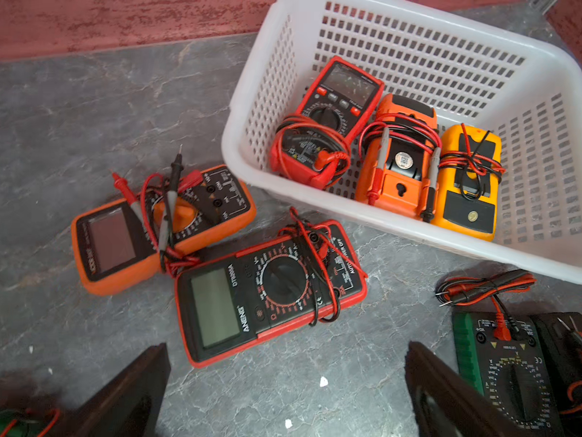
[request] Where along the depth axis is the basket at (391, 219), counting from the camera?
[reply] 20 cm
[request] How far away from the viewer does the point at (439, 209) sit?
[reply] 29 cm
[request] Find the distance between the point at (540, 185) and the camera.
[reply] 27 cm
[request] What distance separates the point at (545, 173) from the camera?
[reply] 27 cm
